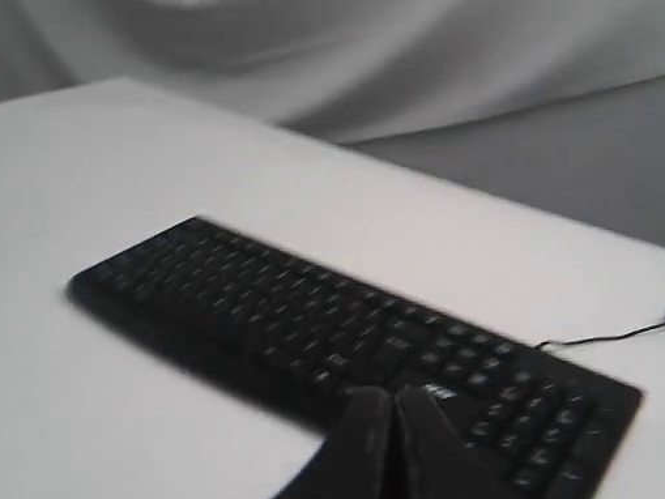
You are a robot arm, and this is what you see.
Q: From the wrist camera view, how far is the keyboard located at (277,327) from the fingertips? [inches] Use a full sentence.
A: The keyboard located at (277,327) sits 14.3 inches from the gripper's fingertips.
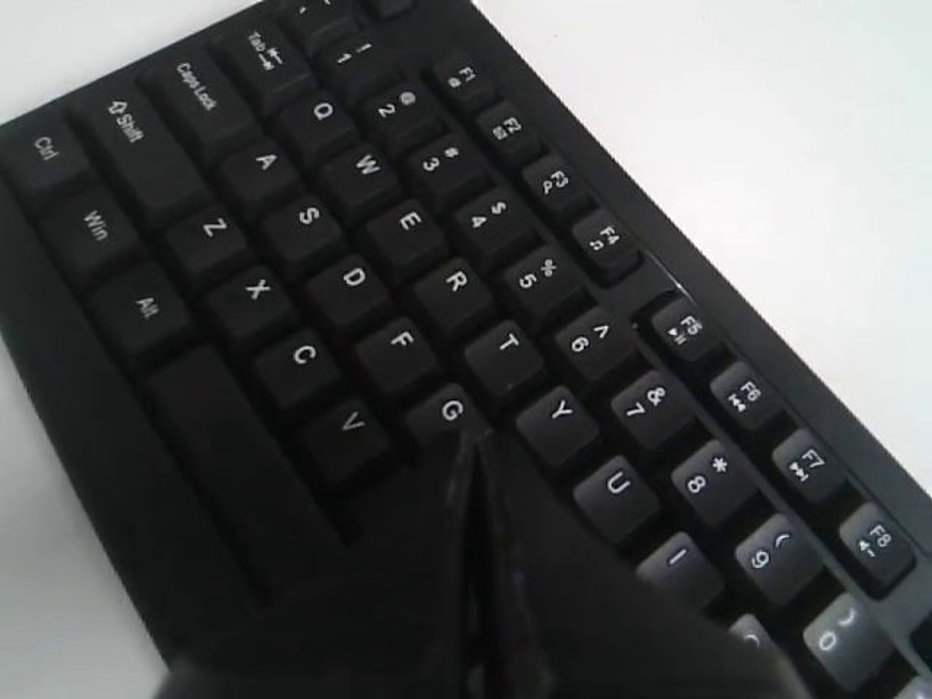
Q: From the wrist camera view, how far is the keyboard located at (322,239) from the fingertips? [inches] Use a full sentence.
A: The keyboard located at (322,239) sits 3.0 inches from the gripper's fingertips.
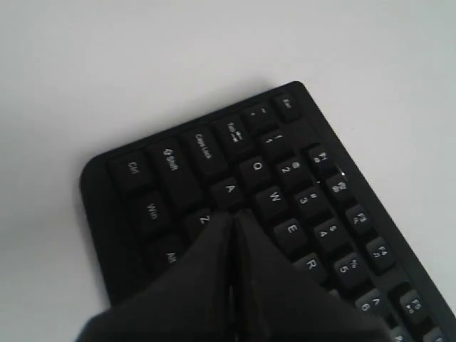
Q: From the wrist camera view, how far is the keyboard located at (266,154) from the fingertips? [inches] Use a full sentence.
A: The keyboard located at (266,154) sits 3.3 inches from the gripper's fingertips.
